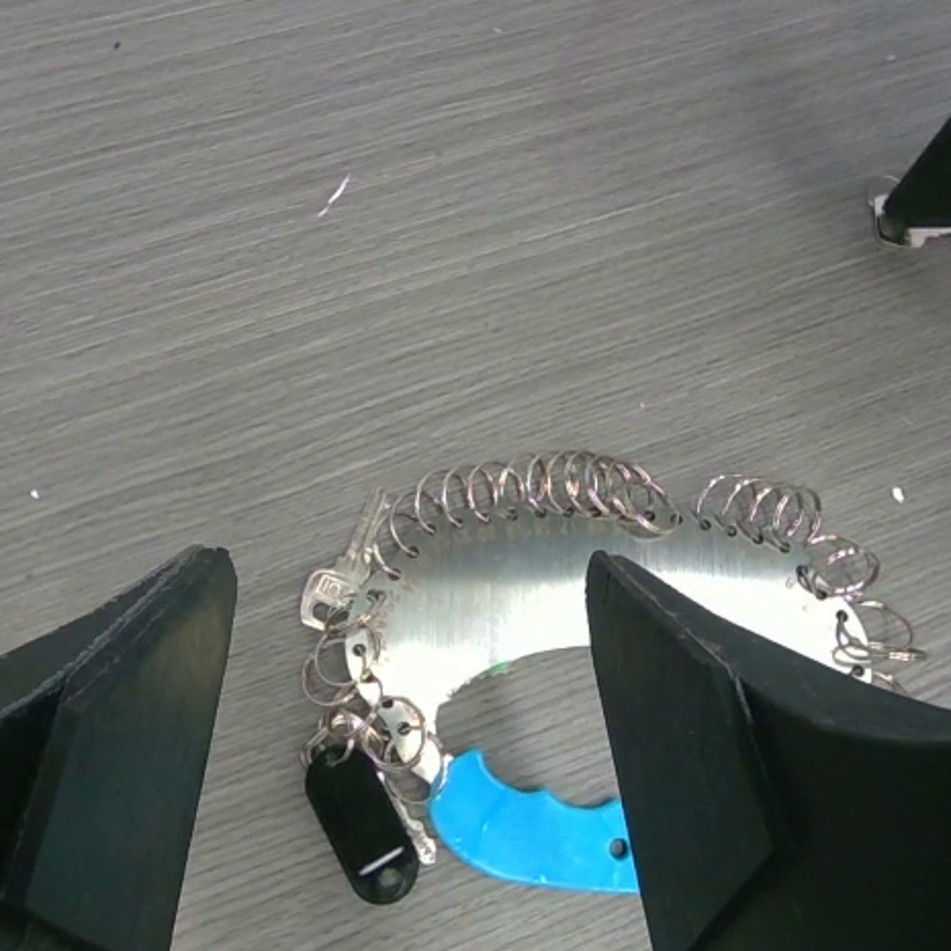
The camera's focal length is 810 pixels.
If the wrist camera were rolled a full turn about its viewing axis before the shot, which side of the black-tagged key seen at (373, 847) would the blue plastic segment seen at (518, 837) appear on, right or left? Right.
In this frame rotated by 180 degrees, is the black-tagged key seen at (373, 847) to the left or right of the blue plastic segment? Right.
